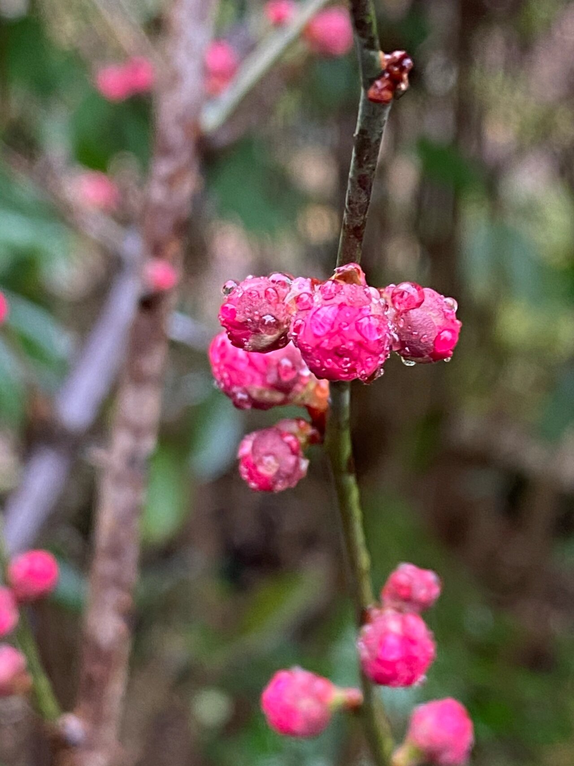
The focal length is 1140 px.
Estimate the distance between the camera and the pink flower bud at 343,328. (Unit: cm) 9.1 centimeters
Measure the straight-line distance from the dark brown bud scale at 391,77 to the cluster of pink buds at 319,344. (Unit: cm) 2.2 centimeters
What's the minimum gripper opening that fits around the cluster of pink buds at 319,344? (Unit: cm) 2.1 centimeters
